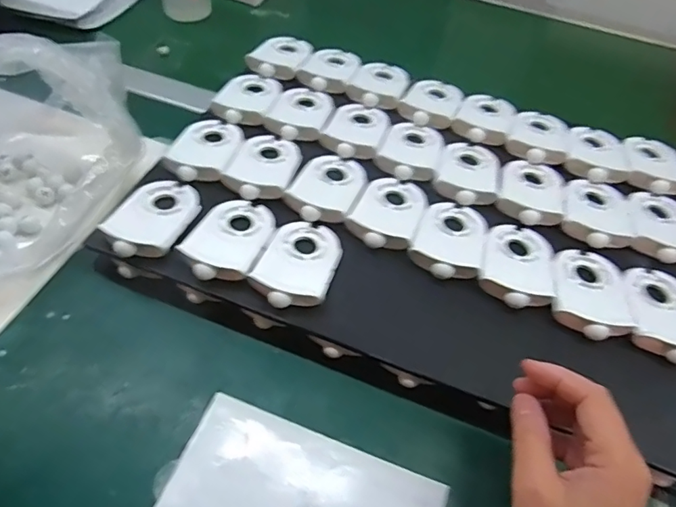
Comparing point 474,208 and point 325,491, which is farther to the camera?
point 474,208

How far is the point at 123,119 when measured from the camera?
43.7 cm

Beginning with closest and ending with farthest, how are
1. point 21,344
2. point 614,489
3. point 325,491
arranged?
1. point 614,489
2. point 325,491
3. point 21,344

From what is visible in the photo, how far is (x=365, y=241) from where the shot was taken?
0.421 m

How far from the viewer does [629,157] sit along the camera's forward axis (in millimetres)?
515

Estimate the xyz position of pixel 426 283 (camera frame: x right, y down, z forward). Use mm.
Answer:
(73, 25, 417)

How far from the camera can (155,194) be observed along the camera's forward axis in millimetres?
437

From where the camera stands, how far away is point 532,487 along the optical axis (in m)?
0.275

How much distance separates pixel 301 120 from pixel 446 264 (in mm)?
212

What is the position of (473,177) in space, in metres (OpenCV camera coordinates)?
(0.127, -0.072, 0.480)

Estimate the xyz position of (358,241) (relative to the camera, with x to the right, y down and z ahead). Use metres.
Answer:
(0.018, -0.010, 0.428)

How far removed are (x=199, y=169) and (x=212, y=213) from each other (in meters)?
0.049

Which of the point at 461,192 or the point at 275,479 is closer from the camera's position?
the point at 275,479

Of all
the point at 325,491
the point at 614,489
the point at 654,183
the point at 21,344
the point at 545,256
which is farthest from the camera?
the point at 654,183

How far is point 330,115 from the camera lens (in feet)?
1.722

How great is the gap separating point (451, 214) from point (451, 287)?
7.3cm

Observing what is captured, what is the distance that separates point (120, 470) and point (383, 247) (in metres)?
0.253

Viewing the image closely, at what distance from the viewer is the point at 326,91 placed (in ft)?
1.806

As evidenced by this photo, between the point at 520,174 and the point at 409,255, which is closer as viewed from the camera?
the point at 409,255

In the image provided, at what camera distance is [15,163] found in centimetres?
48.1

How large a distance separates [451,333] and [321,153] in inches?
8.27

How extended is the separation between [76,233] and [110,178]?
0.177ft

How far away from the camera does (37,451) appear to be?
331mm
